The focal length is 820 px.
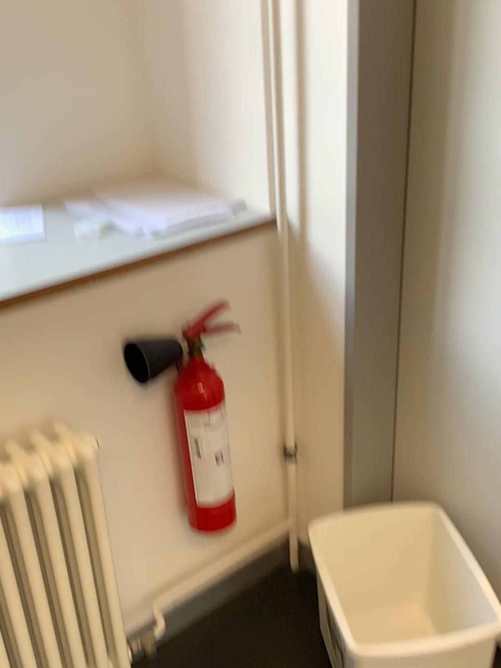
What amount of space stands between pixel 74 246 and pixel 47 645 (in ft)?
2.48

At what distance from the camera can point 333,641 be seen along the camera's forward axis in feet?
5.34

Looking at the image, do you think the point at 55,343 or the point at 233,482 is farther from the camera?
the point at 233,482

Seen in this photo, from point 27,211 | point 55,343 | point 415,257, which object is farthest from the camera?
point 27,211

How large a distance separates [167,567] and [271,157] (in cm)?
98

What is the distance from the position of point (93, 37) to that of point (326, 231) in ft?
2.35

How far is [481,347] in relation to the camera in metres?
1.65

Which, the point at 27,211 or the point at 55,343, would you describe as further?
the point at 27,211

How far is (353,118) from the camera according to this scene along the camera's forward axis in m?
1.53

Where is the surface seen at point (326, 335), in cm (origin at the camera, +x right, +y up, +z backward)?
(17, 0, -181)

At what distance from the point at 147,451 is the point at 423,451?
632mm

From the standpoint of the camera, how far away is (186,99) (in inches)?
74.4

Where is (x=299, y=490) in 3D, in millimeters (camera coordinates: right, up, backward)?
(125, -403, -2100)

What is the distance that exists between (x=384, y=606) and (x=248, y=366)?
26.7 inches

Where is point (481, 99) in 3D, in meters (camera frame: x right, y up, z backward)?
(0.41, 0.42, -1.48)

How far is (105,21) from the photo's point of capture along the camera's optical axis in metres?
1.92

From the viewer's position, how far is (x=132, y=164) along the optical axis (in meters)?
2.06

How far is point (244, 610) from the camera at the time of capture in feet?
6.68

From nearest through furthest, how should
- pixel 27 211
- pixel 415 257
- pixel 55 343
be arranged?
1. pixel 55 343
2. pixel 415 257
3. pixel 27 211

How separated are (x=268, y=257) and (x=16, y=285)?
572 millimetres

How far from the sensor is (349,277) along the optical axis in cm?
167

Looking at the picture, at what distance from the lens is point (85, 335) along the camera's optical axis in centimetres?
159
